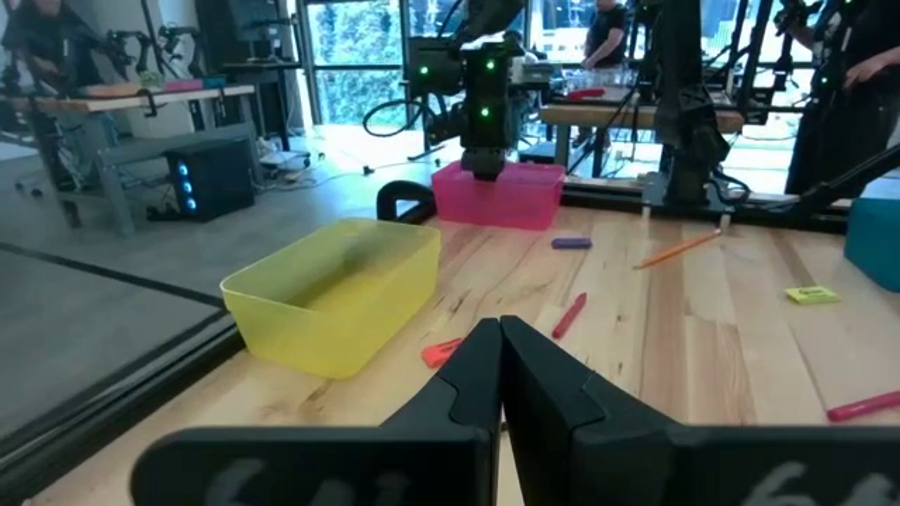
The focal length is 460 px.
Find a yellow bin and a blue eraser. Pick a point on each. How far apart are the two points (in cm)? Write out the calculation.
Yellow bin: at (326, 297), depth: about 47.5 cm
Blue eraser: at (564, 243), depth: about 59.2 cm
Gap in the image plane: about 28.2 cm
Depth gap = 59.2 - 47.5 = 11.7 cm
Straight-line distance = sqrt(gap in the image plane^2 + depth gap^2) = sqrt(28.2^2 + 11.7^2) = 30.5 cm
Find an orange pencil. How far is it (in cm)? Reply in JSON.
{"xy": [698, 241], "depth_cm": 59.8}
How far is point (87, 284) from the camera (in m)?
2.298
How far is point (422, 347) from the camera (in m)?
0.396
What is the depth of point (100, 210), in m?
3.352
